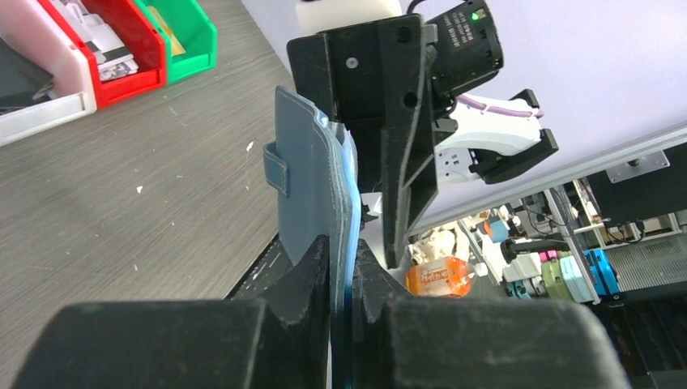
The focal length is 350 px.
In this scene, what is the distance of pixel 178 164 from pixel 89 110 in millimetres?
135

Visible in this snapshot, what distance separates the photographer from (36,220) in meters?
0.367

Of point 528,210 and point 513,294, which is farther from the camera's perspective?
point 513,294

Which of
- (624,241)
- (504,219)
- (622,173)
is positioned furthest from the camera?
(624,241)

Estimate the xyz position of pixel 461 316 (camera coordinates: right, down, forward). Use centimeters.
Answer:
(1.1, 1.1, 3.3)

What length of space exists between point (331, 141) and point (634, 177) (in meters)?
1.031

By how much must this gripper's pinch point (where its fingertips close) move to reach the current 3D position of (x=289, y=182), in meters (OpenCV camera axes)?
(-0.023, -0.024, 0.018)

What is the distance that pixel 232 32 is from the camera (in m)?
0.747

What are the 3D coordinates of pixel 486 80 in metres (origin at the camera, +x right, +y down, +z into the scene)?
(0.114, -0.092, 0.276)

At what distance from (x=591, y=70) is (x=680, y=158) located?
351 millimetres

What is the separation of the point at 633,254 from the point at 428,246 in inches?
210.17

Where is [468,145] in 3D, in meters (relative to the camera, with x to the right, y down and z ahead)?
(0.150, -0.061, 0.418)

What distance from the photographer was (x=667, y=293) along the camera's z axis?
407.3 centimetres

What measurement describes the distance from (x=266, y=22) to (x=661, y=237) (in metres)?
6.034

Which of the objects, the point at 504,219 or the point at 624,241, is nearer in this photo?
the point at 504,219

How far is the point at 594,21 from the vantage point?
25.72 inches

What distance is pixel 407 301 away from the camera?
34 millimetres

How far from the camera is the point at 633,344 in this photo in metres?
3.984

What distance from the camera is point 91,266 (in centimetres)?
39.2

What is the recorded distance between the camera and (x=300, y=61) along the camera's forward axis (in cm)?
18.4

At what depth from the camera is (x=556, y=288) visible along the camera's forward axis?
4.843 metres

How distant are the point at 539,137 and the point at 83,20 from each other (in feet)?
2.044

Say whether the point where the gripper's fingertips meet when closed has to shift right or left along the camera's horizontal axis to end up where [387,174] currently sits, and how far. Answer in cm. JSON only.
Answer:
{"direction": "right", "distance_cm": 2.3}

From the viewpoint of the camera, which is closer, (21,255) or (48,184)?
(21,255)

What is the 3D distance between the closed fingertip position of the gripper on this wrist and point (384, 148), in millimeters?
52

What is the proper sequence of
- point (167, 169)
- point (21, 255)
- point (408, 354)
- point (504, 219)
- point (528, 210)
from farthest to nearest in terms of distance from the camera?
1. point (504, 219)
2. point (528, 210)
3. point (167, 169)
4. point (21, 255)
5. point (408, 354)

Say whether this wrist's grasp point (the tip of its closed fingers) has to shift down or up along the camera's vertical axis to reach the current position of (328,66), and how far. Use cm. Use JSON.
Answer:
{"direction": "up", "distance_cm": 8.5}
